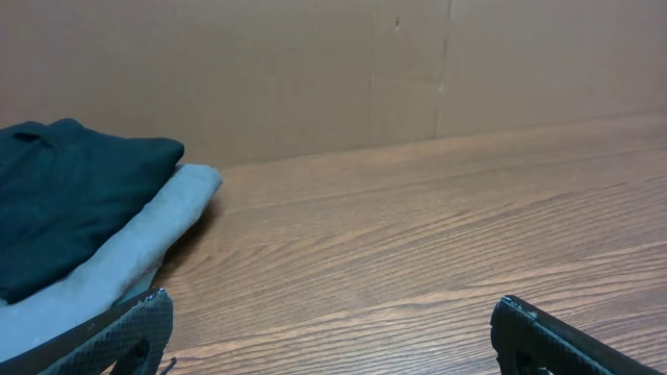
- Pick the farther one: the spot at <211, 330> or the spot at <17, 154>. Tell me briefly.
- I think the spot at <17, 154>.
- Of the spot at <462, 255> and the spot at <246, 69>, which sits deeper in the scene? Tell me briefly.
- Farther: the spot at <246, 69>
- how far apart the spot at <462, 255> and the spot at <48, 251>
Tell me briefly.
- roughly 0.390 m
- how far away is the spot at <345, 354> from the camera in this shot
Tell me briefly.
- Its depth is about 0.272 m.
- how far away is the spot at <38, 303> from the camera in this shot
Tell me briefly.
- 0.251 m, roughly.
